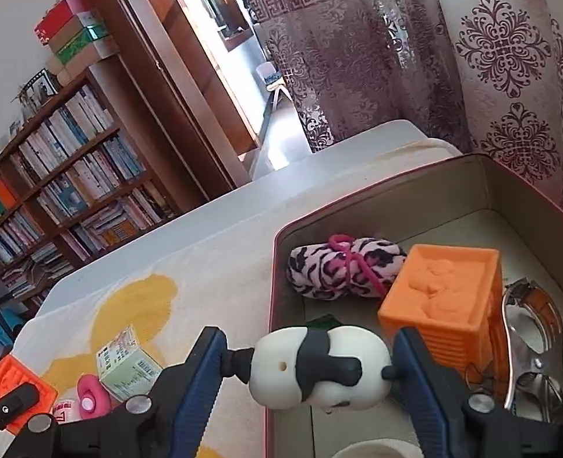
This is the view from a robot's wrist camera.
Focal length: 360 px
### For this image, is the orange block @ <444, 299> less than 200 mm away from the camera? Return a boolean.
true

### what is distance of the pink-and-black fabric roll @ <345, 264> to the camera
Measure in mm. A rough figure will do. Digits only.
234

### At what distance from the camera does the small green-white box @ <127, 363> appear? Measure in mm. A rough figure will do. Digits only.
264

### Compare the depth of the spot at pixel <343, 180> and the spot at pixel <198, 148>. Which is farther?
spot at pixel <198, 148>

